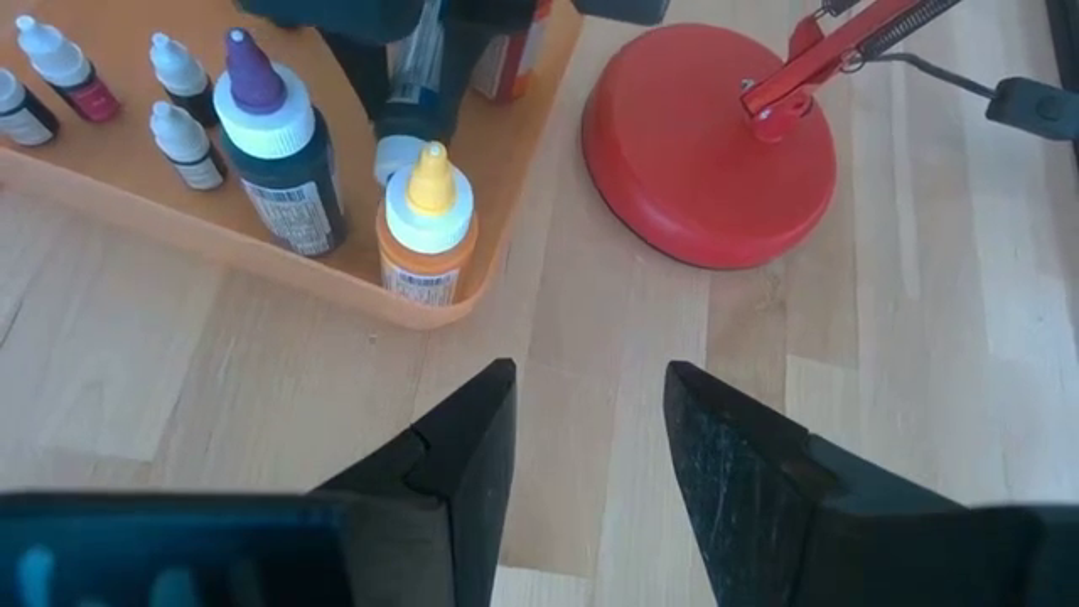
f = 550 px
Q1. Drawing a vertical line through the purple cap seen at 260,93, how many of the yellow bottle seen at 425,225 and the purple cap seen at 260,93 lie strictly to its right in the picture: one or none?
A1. one

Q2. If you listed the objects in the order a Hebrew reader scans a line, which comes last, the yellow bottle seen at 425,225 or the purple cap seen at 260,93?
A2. the purple cap

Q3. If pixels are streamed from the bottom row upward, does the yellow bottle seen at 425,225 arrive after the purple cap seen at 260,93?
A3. no

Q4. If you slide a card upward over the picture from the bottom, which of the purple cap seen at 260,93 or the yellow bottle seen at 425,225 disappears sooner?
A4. the yellow bottle

